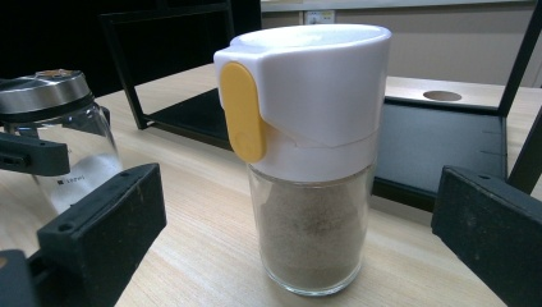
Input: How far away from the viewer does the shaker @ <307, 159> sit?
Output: Roughly 10.8cm.
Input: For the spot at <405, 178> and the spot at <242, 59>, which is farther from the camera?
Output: The spot at <405, 178>, I'd say.
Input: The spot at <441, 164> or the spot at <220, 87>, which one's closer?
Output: the spot at <220, 87>
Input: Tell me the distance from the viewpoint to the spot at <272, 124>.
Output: I'd estimate 9.7cm.
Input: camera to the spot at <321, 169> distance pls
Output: The spot at <321, 169> sits about 11.1cm away.
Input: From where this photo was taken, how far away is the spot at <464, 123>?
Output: I'd say 32.1cm.
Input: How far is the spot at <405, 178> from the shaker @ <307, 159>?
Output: That's roughly 17.1cm.
